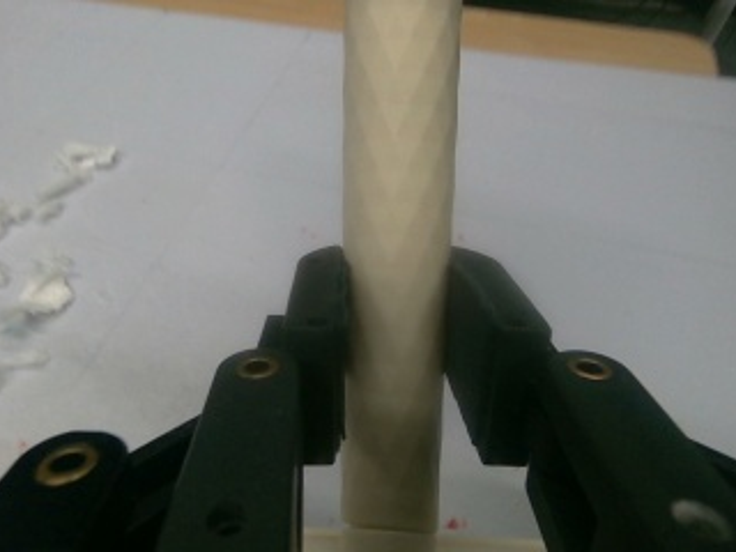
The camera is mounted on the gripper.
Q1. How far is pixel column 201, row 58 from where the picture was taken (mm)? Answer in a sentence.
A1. From the lens, pixel column 201, row 58 is about 339 mm away.

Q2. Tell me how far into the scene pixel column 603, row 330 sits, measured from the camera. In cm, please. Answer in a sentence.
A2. Pixel column 603, row 330 has a depth from the camera of 21 cm.

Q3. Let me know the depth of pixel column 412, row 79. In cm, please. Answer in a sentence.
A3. The range from the camera to pixel column 412, row 79 is 9 cm.

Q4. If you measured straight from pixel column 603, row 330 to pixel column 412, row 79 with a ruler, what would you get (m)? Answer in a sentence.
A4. Between pixel column 603, row 330 and pixel column 412, row 79, the distance is 0.17 m.

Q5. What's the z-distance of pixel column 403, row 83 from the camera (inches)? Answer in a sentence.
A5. Measured from the camera, pixel column 403, row 83 is 3 in away.

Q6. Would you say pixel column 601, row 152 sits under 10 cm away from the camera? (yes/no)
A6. No

